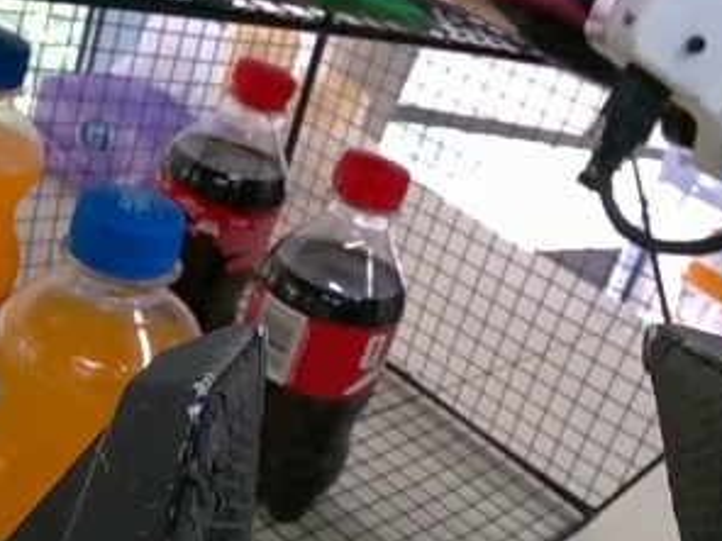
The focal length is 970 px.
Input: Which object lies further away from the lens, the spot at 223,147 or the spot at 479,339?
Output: spot at 479,339
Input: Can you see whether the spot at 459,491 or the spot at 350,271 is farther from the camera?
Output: spot at 459,491
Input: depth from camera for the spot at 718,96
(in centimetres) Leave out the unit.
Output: 29.3
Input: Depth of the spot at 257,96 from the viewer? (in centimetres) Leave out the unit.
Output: 41.7
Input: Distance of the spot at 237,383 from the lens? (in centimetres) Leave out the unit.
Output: 9.0
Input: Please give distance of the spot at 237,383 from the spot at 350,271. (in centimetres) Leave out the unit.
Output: 26.9
